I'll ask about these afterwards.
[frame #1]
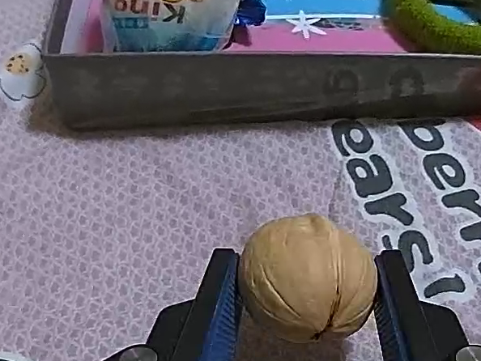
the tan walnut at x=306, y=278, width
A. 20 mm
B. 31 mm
B.
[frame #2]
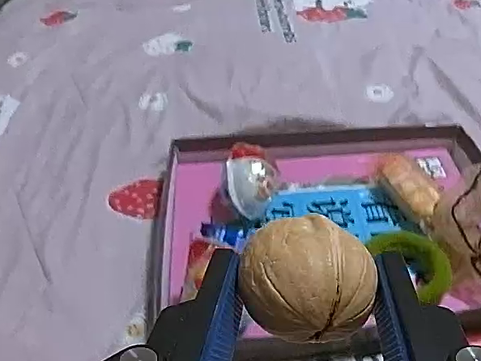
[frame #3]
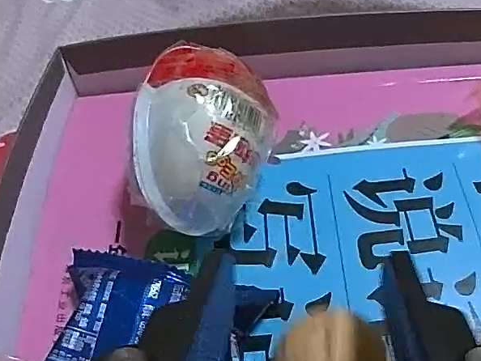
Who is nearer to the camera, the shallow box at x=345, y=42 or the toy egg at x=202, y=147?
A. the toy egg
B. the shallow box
A.
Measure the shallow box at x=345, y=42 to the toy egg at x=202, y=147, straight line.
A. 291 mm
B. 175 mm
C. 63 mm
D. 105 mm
D.
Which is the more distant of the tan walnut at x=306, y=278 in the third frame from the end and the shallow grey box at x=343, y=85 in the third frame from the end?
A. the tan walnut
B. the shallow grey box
B.
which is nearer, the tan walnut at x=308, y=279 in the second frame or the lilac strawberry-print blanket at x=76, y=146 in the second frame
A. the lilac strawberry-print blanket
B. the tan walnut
B.
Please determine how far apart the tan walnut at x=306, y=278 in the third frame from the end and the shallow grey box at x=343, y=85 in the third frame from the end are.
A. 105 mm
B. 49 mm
A.
